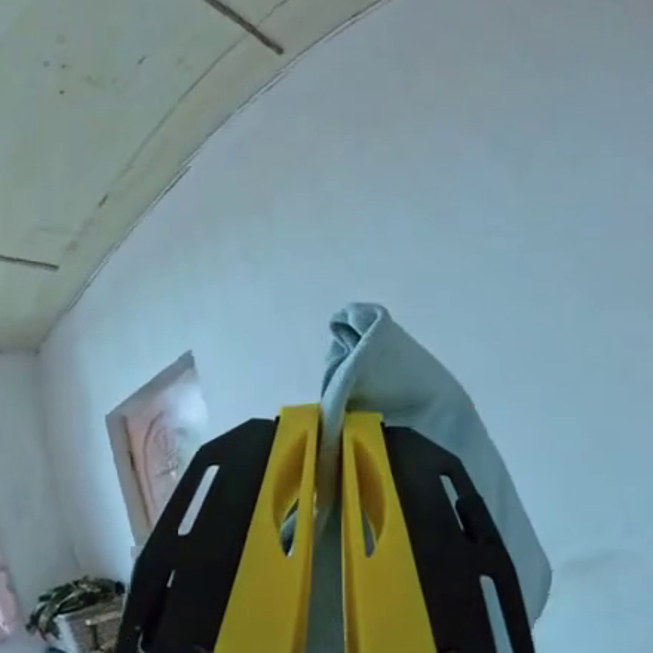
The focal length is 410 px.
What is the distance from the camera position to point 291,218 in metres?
2.009

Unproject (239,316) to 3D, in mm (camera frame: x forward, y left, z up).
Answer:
(2130, 445, 58)

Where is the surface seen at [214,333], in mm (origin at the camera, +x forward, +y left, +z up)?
(2233, 610, -24)

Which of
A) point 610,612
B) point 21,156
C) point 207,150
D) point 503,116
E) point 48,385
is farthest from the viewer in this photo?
point 48,385

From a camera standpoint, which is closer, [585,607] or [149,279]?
[585,607]

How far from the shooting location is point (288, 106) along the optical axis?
2.141 metres

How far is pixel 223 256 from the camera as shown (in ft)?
7.410

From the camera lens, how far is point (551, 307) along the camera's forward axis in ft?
4.324

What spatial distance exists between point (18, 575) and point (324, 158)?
412.4 centimetres

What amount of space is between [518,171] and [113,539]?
356.4 centimetres

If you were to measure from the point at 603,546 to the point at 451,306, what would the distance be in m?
1.006

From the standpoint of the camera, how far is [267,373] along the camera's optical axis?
6.477 ft

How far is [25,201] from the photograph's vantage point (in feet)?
7.483

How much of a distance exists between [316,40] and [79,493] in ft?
12.705

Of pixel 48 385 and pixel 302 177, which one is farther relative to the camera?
pixel 48 385

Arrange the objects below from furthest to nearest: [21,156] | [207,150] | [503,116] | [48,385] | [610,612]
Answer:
[48,385] → [207,150] → [21,156] → [503,116] → [610,612]

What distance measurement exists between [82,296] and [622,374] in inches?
150.86

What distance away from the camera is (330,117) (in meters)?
1.967

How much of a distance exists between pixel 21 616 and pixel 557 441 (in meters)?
4.298

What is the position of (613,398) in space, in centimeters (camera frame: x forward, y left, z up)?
(115.5, -93.6, -19.1)

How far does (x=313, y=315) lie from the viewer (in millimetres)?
1863

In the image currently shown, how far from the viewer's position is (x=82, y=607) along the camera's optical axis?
92.22 inches

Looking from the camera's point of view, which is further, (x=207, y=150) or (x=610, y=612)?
(x=207, y=150)
